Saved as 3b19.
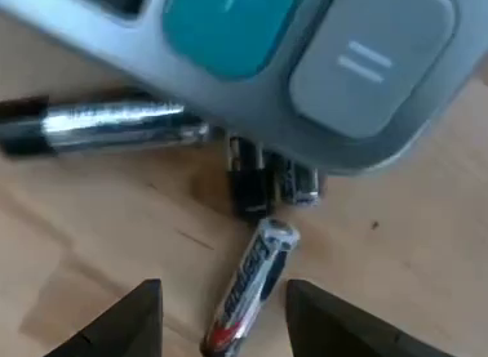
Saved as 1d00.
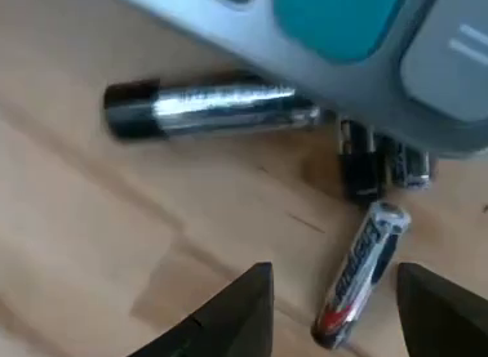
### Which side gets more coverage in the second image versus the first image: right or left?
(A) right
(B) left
B

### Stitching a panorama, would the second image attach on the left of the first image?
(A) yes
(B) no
A

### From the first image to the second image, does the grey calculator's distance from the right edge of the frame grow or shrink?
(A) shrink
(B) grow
A

